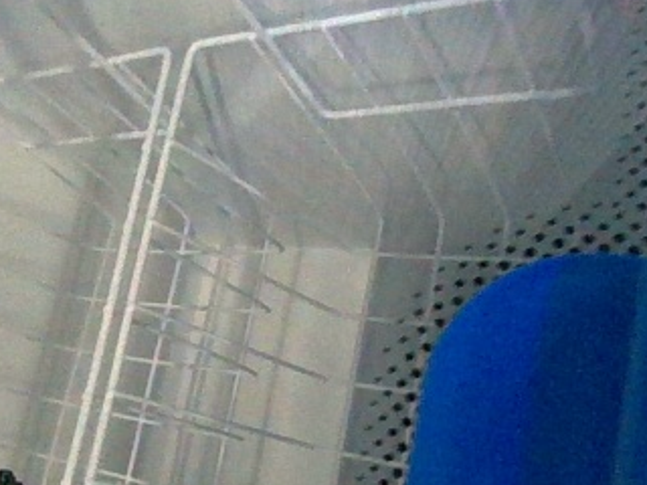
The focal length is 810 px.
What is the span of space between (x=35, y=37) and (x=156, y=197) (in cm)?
13.3

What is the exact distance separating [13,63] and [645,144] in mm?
414

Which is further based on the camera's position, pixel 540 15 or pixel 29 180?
pixel 29 180

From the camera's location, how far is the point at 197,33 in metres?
0.412

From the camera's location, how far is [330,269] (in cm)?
57.7

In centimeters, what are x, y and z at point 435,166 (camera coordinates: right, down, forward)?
(6.2, -4.1, 46.4)

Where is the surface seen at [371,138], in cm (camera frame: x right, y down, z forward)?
(2.6, -5.6, 45.7)

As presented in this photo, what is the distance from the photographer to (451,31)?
362 mm

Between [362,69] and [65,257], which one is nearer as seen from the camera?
[362,69]

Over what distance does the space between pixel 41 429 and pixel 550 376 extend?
558 millimetres

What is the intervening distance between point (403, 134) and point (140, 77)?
0.148 meters

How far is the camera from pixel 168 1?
15.44 inches

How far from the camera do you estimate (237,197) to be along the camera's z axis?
566mm

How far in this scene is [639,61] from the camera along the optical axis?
0.154m

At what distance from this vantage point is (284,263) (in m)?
0.595

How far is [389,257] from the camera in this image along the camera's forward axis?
548 mm

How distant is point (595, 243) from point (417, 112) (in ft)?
0.976

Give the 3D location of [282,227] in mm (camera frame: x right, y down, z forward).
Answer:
(-30, -10, 589)

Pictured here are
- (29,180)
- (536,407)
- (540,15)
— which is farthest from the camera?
(29,180)

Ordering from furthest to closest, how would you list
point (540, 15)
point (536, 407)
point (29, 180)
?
point (29, 180) > point (540, 15) > point (536, 407)

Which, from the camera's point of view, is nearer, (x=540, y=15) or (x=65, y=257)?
(x=540, y=15)

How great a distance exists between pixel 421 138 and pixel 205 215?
203mm

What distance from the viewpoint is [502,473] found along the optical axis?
0.116 metres
